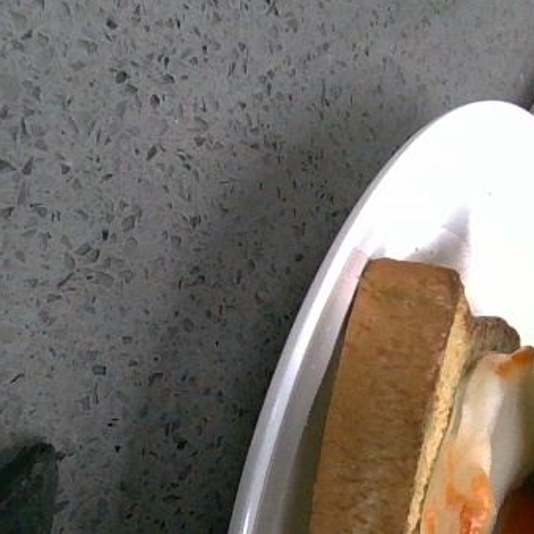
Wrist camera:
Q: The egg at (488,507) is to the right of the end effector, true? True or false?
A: true
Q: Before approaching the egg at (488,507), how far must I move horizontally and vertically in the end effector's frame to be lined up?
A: 3.8 cm right and 2.3 cm down
